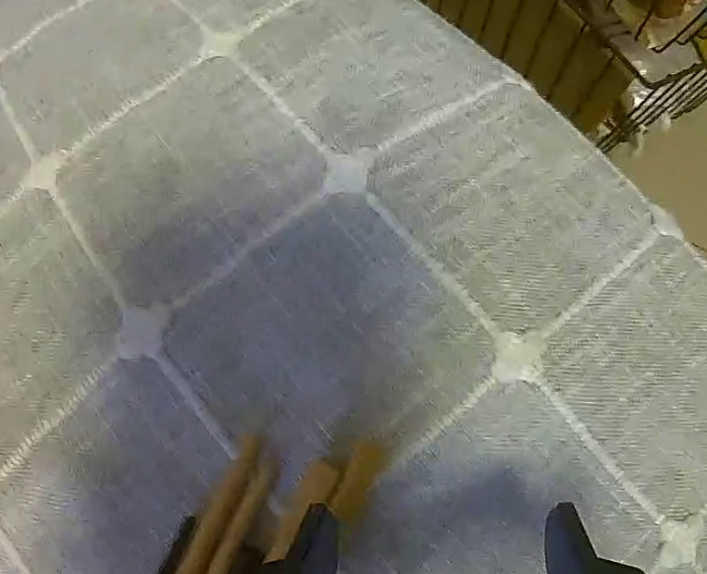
How far apart are pixel (392, 456) and pixel (490, 90) in real space, point to point (millimetres)? No need to be exact. 117
More than 70 mm between the camera and pixel (392, 456)? (yes/no) yes
Tell me how far into the scene pixel (528, 260) sits, measured from the camera. (in millimetres) No need to be exact. 152
Work out how much farther pixel (490, 90) lies from the camera than pixel (578, 325) does. (in millimetres) No need to be exact. 27
Which one is more in the foreground, pixel (176, 109) or pixel (280, 332)? pixel (280, 332)
Camera distance of pixel (291, 268) (millimetres)? No need to be exact. 150
